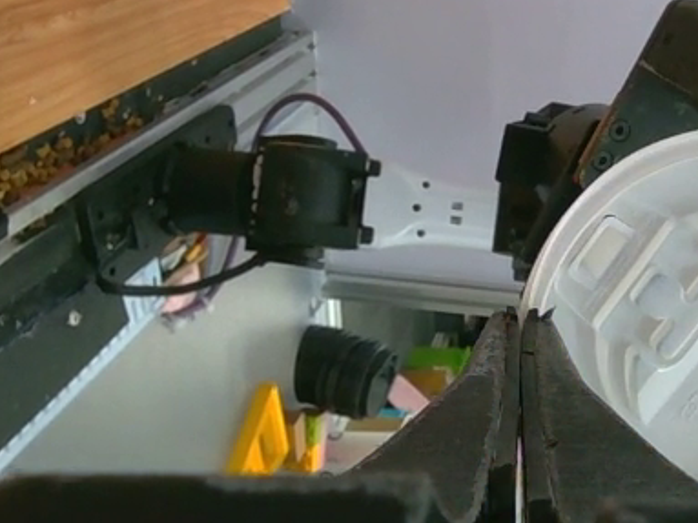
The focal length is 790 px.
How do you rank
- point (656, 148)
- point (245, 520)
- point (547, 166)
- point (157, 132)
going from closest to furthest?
point (245, 520)
point (656, 148)
point (547, 166)
point (157, 132)

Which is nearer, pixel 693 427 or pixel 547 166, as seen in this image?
pixel 693 427

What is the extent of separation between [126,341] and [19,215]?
137 mm

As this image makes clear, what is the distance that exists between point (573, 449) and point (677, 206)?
8.2cm

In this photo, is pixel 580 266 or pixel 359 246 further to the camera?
pixel 359 246

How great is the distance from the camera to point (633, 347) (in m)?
0.149

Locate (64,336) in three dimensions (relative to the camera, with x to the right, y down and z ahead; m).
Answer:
(-0.165, 0.044, 0.523)

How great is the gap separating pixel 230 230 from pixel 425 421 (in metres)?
0.510

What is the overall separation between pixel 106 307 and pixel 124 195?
73mm

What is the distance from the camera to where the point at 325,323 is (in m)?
0.997

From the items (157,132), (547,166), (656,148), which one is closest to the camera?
(656,148)

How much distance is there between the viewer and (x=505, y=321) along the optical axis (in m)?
0.131

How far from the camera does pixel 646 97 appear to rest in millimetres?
207

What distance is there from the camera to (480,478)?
2.85 inches

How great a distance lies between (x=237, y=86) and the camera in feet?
2.292

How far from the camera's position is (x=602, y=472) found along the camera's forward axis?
72 millimetres

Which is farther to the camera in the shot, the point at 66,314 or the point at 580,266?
the point at 66,314

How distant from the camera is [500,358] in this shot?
112 millimetres

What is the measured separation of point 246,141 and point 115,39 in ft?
0.663

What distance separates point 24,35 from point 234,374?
1.258 feet

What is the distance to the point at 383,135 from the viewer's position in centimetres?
88.0

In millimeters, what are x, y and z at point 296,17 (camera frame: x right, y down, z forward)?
(-51, -255, 843)

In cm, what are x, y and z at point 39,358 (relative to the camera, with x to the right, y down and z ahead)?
(-17.2, 5.5, 50.4)
